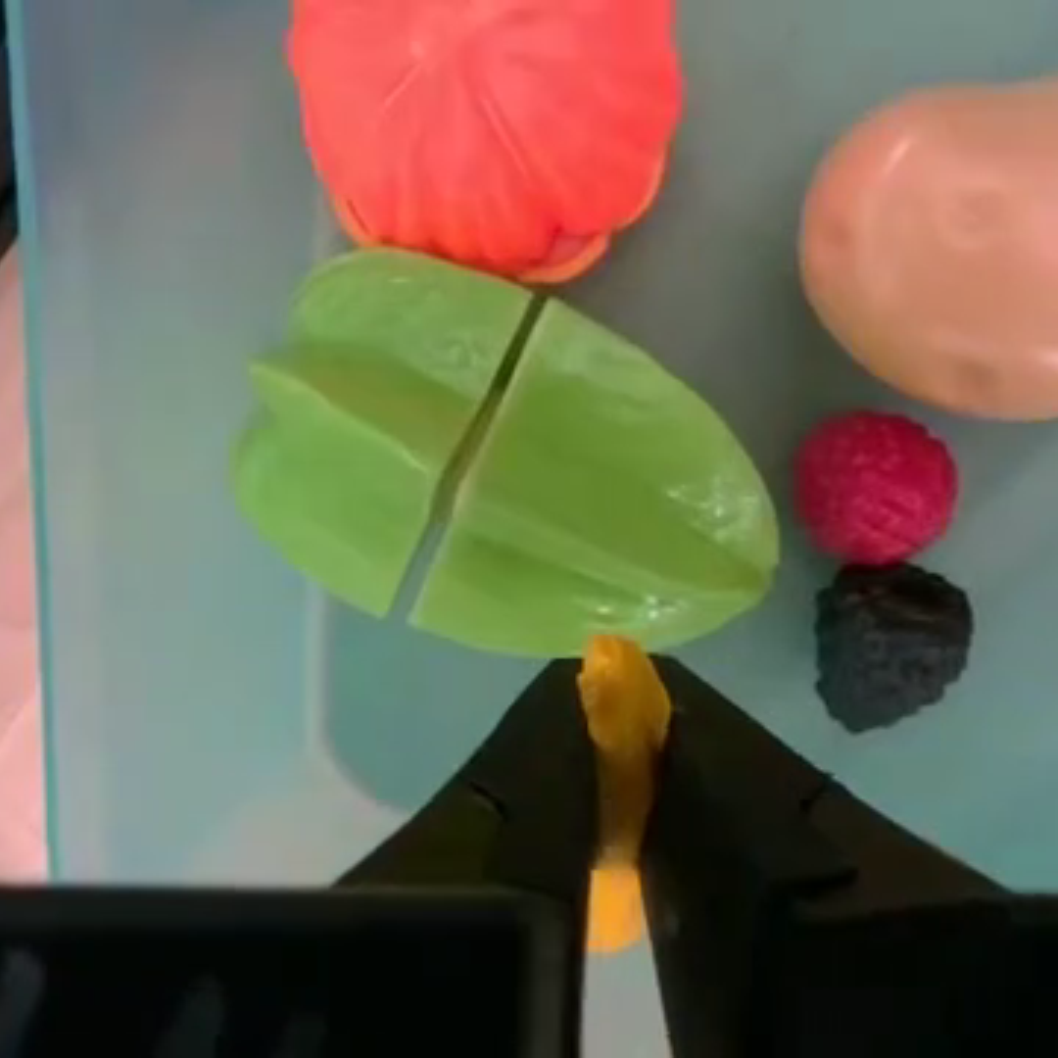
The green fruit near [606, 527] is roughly 4.6 cm across.
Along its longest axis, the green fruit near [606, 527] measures 6.9 cm.
